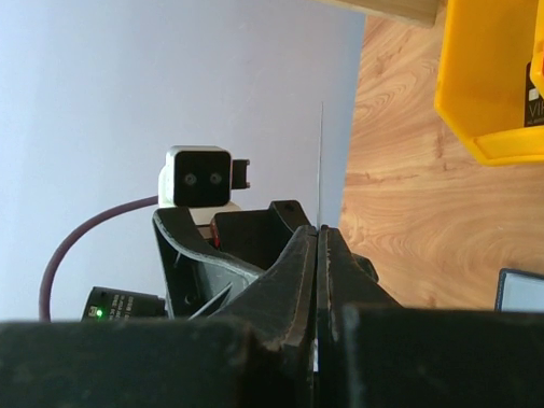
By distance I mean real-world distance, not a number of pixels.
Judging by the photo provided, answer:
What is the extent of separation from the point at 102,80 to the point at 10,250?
12.07 inches

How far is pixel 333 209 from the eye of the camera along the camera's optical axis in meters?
0.844

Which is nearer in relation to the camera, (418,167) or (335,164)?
(418,167)

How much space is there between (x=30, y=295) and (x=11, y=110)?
0.294 metres

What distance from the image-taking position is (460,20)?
34.7 centimetres

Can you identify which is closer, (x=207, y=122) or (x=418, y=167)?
(x=418, y=167)

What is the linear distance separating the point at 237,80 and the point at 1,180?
16.07 inches

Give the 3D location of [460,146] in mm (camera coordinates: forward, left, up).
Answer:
(450, -191, 58)

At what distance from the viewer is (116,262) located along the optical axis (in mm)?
788

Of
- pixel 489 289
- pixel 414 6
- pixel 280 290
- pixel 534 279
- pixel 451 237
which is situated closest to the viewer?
pixel 280 290

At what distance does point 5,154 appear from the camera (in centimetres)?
76.1

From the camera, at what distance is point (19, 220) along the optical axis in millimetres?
766

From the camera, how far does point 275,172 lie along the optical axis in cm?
83.2

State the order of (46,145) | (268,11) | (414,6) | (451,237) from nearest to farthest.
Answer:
(451,237)
(414,6)
(46,145)
(268,11)

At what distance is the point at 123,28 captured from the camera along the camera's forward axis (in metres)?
0.790

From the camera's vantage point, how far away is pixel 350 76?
2.783 feet

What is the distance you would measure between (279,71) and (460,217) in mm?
500

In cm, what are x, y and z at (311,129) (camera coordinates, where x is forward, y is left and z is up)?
(83.9, -7.5, 13.6)

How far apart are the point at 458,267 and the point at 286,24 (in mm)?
582

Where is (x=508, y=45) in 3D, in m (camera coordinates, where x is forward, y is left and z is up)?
(0.352, -0.192, 0.128)

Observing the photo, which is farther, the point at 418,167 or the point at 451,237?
the point at 418,167

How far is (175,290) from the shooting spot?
0.867 feet

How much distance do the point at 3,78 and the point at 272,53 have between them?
0.433 m
